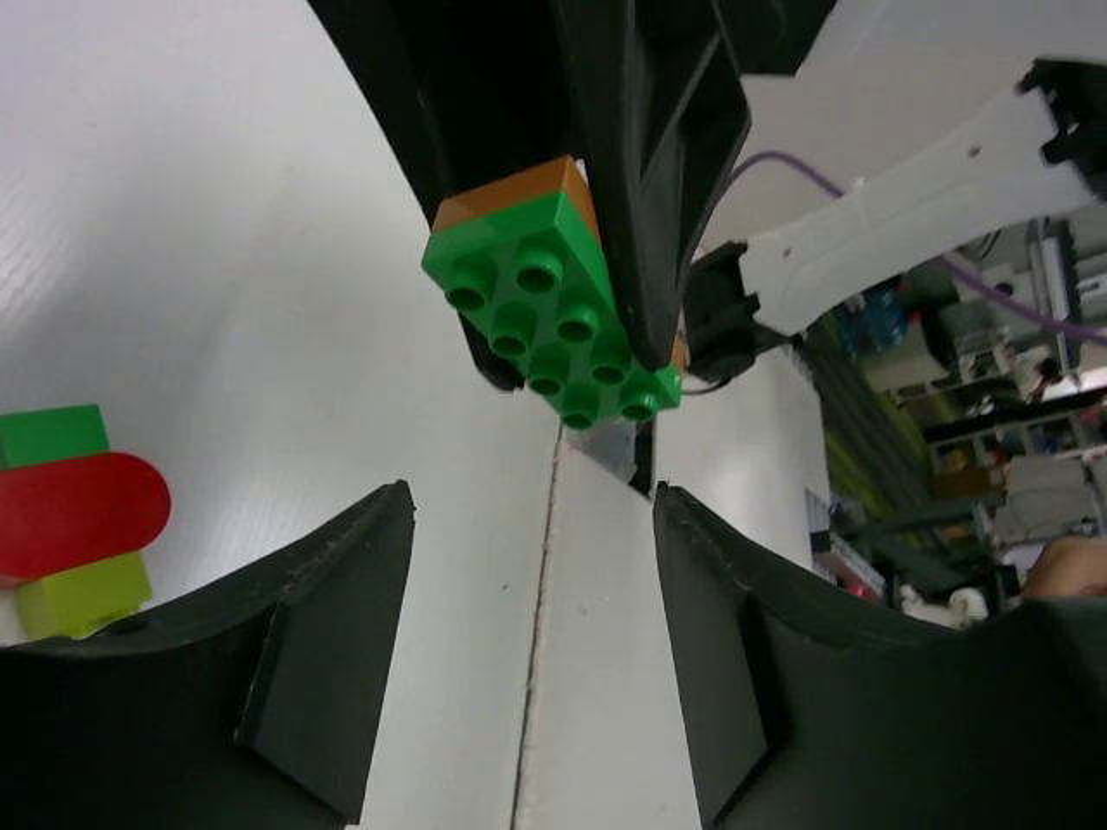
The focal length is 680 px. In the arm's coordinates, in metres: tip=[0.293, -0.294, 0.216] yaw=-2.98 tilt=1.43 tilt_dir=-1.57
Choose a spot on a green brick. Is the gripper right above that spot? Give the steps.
Green brick: pixel (521, 268)
Where the gripper would land: (159, 627)
Gap right in the picture ≈ -0.033 m (measured in the arm's xy plane; from this camera angle, the point appears right of the landing spot)
Gap up in the picture ≈ 0.028 m
Picture right, in the arm's axes = (cos(yaw), sin(yaw)) = (cos(-2.98), sin(-2.98)) = (-0.987, -0.161)
Picture up, in the arm's axes = (-sin(yaw), cos(yaw)) = (0.161, -0.987)
Move = gap right × picture right + gap up × picture up = -0.033 × (-0.987, -0.161) + 0.028 × (0.161, -0.987) = (0.037, -0.022) m
Target = tip + move = (0.293, -0.294) + (0.037, -0.022) = (0.330, -0.316) m
Length of the move = √(0.037² + (-0.022)²) = 0.043 m
Lined up (within 0.02 m)? 0.043 ≥ 0.02, so no
